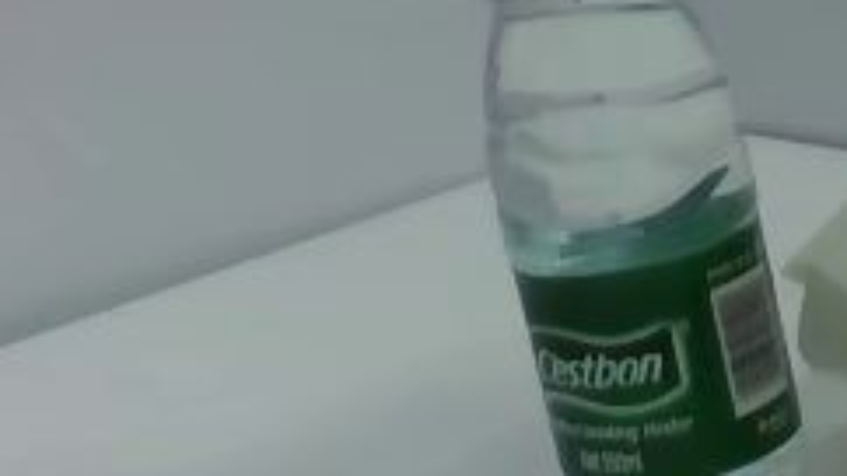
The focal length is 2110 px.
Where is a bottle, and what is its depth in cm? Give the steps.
Pixel: (617, 159)
Edge pixels: (521, 299), (764, 245)
Size in the image = √((764 − 521)² + (299 − 245)²) = 249 px
True size ≈ 5.7 cm
Distance = focal length × true size / size in the image = 2110 × 5.7 / 249 = 48.3 cm
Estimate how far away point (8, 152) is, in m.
0.871
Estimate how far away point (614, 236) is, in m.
0.472
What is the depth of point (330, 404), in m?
0.701
